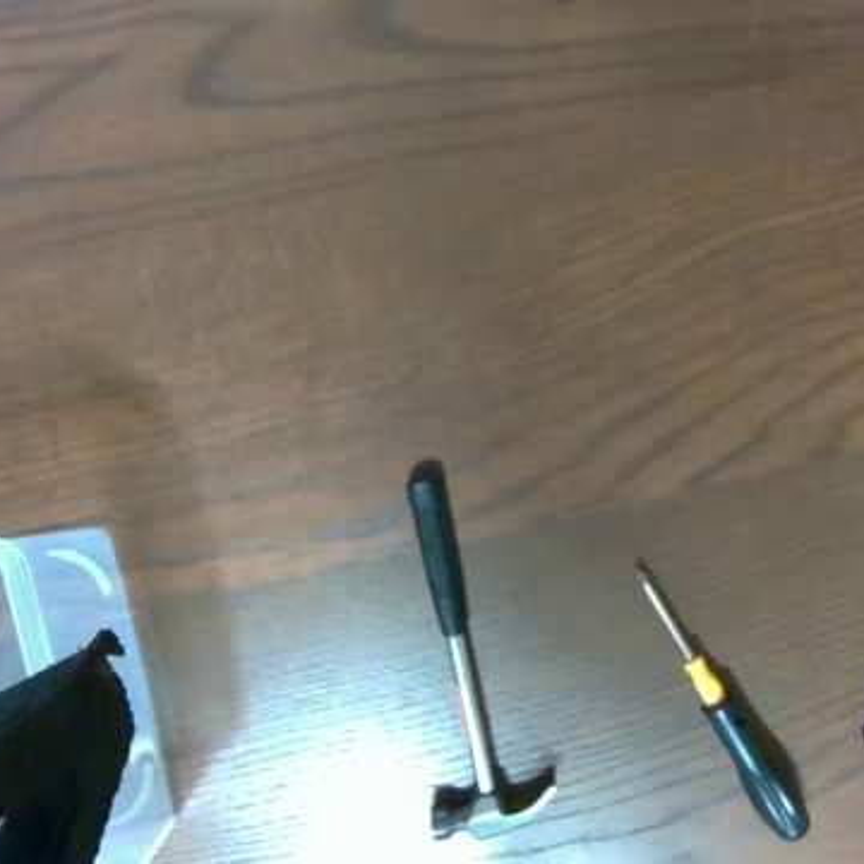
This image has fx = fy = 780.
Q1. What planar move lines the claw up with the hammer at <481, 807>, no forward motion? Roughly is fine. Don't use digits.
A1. left one centimetre and down twenty-seven centimetres

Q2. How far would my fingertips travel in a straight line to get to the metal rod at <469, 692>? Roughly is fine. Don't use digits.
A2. thirty-two centimetres

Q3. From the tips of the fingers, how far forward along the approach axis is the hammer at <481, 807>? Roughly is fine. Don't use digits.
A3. twenty-one centimetres

